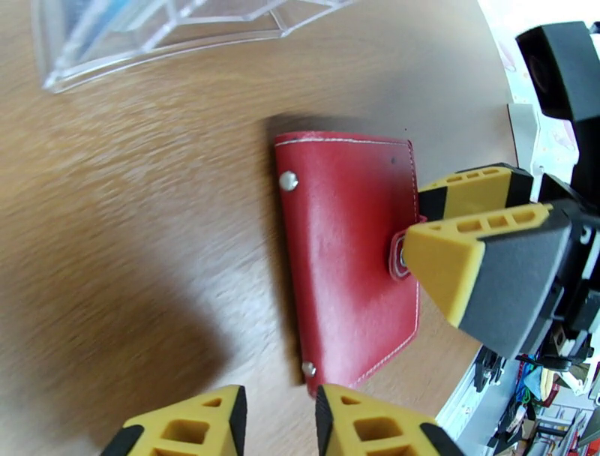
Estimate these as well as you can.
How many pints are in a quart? 2 pints
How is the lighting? Bright light reflects off the tabletop, with soft shadows and an overexposed area at the upper right.
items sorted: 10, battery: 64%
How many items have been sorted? 10 items
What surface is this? A brown wooden tabletop
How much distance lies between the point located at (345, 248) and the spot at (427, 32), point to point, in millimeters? 196 millimetres.
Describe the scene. A red leather-like case with white stitching and metal studs lies on a wooden table, with a yellow and black gripper at its strap. Another pair of yellow and black gripper fingers shows at the bottom edge, and part of a clear plastic container is at the top left. The background on the right is cluttered.
